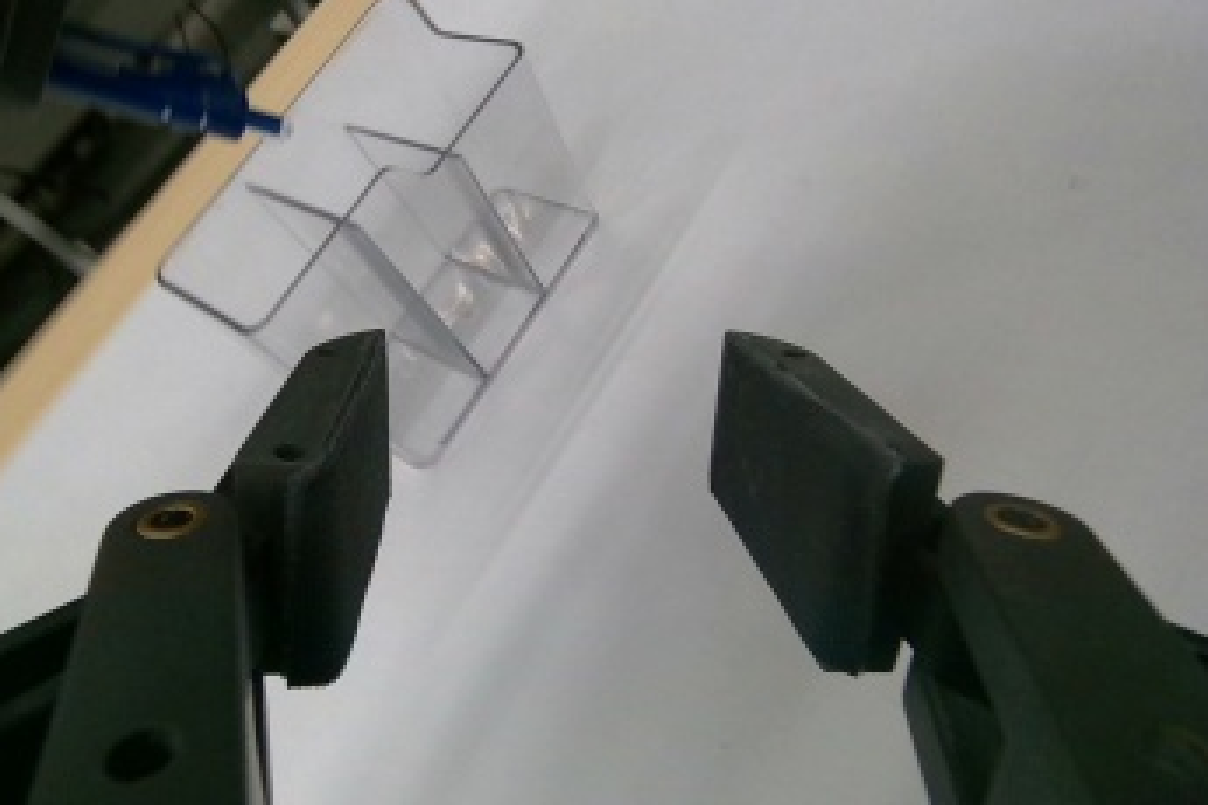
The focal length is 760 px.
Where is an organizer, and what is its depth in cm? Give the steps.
Location: (404, 222)
Endpoints: (312, 344), (523, 52)
Size in the image = sqrt((523 - 312)^2 + (344 - 52)^2) = 360 px
Physical size: about 11.5 cm
Distance from the camera = focal length * physical size / size in the image = 760 * 11.5 / 360 = 24.3 cm
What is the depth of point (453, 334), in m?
0.269
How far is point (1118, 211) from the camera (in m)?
0.231
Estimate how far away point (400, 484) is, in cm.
28.9
